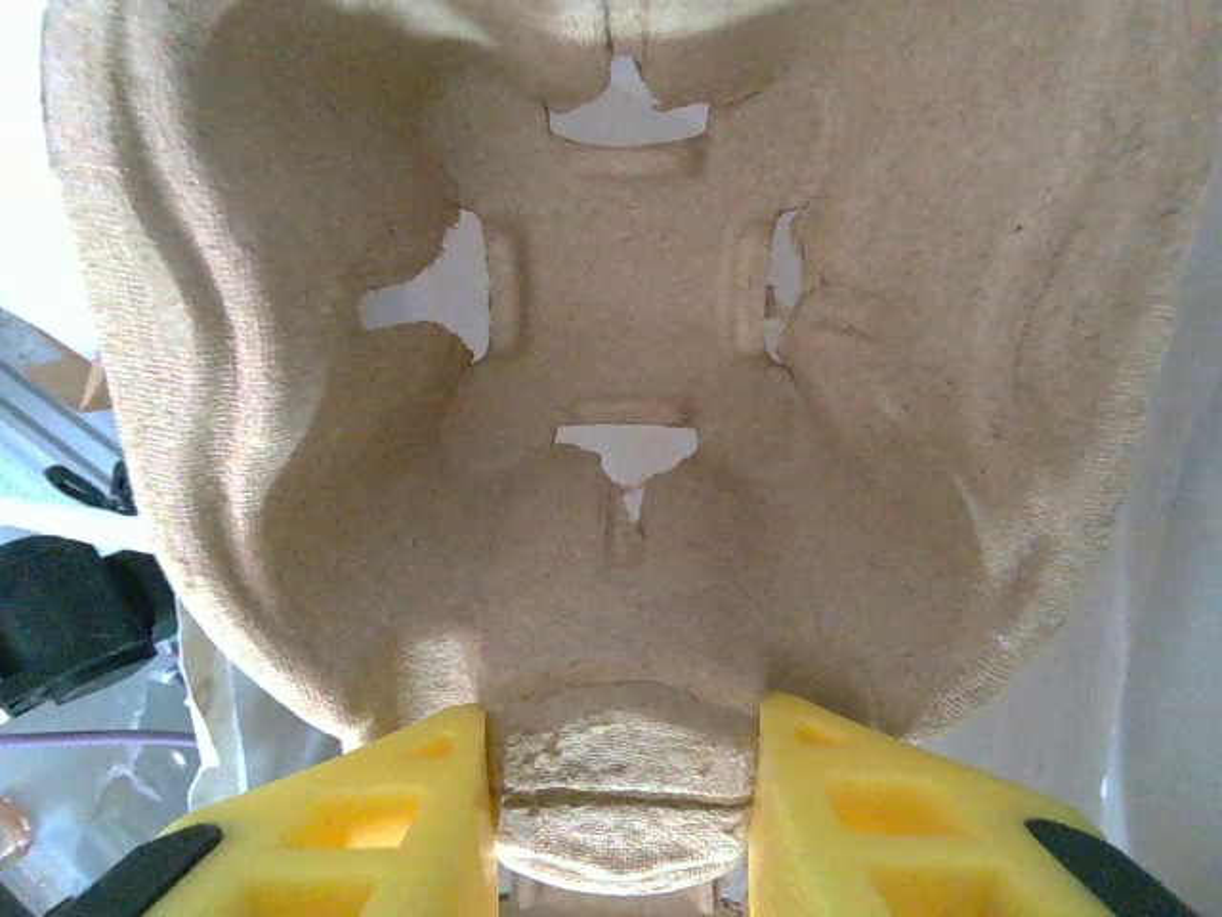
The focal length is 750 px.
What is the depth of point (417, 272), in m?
0.100
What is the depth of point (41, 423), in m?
0.561
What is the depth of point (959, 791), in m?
0.067
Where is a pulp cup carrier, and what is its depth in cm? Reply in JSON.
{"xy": [611, 383], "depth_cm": 11.8}
